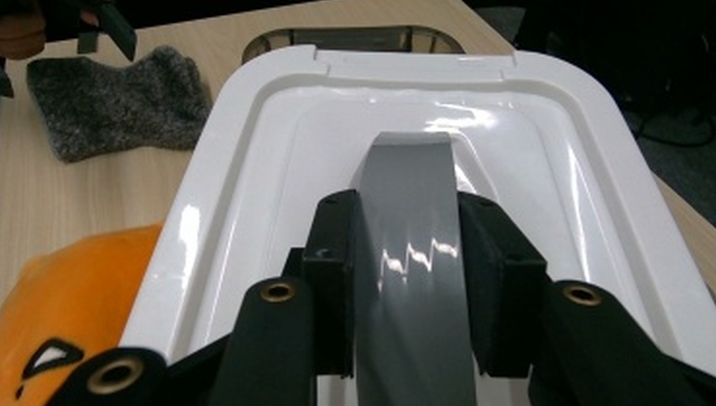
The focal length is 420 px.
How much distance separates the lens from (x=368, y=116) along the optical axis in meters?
0.18

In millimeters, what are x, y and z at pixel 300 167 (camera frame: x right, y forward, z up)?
(-22, 161, 14)

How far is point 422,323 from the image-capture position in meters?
0.08

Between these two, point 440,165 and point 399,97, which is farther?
point 399,97

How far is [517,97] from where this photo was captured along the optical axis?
0.19m

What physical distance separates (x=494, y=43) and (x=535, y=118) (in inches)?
17.25

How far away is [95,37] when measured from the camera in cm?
52.0

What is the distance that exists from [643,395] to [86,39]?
63.7cm

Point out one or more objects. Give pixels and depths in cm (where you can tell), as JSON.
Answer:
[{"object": "lid", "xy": [418, 136]}, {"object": "rag", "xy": [113, 101], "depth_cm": 39.0}]

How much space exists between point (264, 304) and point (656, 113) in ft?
6.38

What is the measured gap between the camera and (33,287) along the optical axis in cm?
22.3

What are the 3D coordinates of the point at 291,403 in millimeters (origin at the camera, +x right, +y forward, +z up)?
(-8, 48, -23)

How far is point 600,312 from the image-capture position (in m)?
0.07

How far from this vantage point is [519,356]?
0.08 m

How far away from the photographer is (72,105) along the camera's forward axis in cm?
38.5

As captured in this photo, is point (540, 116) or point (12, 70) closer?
point (540, 116)

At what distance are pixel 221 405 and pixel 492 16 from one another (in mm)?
1986

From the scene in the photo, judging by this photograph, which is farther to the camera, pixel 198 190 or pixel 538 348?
pixel 198 190
